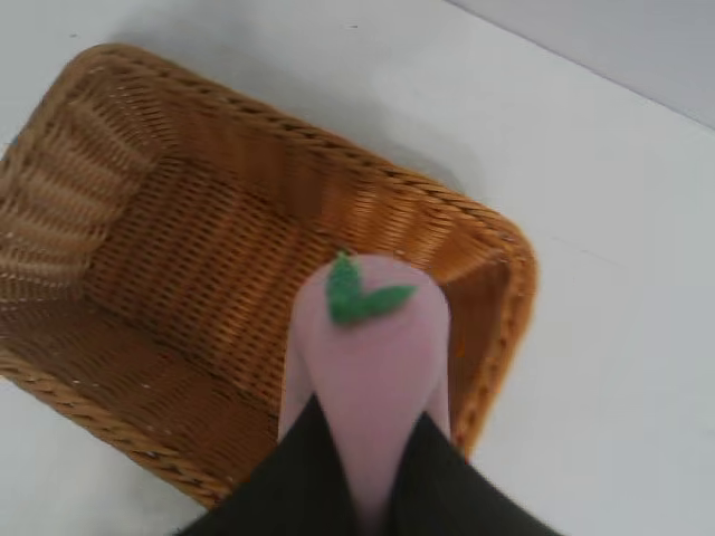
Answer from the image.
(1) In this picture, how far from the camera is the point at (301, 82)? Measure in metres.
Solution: ~0.322 m
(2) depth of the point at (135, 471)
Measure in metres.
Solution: ~0.288 m
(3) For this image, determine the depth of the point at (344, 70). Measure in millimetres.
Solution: ~324 mm
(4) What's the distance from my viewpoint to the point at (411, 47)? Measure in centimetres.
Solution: ~32.7 cm
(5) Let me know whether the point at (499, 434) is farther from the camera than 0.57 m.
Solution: nope
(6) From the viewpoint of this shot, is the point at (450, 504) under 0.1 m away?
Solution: yep
